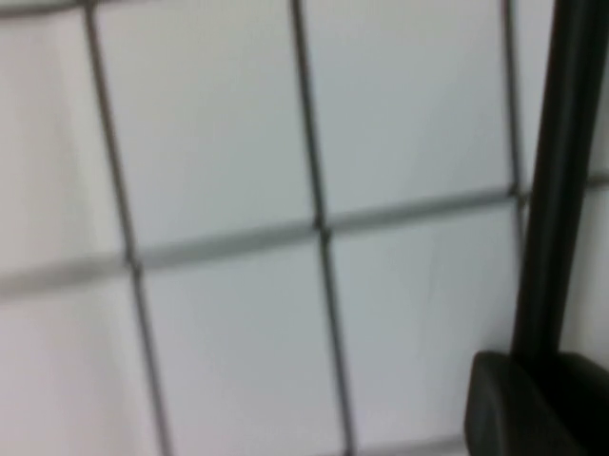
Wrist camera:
Prompt: Distance of the spot at (14, 348) from camera < 0.17 meters? Reply YES or NO.
Response: YES.

Prompt: What's the 3D distance the spot at (569, 124) to the spot at (69, 381)?
Response: I get 0.115 meters.

Prompt: Let me know the depth of the spot at (348, 361).
Response: Its depth is about 0.129 meters.

Prompt: Using depth, how far is the spot at (348, 361) from the spot at (94, 205)?
Response: Roughly 0.064 meters.

